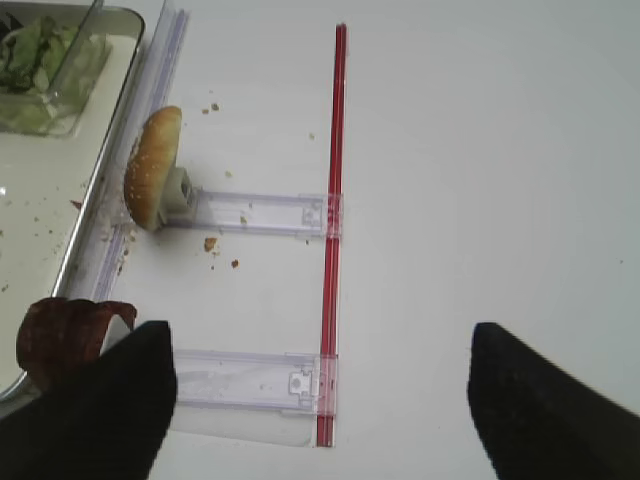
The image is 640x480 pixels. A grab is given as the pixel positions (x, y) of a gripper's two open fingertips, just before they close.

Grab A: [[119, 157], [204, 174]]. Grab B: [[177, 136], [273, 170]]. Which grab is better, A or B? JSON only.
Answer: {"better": "A", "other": "finger_hits_object"}

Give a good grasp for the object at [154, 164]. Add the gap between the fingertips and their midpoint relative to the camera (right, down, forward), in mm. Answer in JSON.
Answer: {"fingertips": [[124, 161], [195, 179]], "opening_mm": 53, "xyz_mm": [-113, -38, 339]}

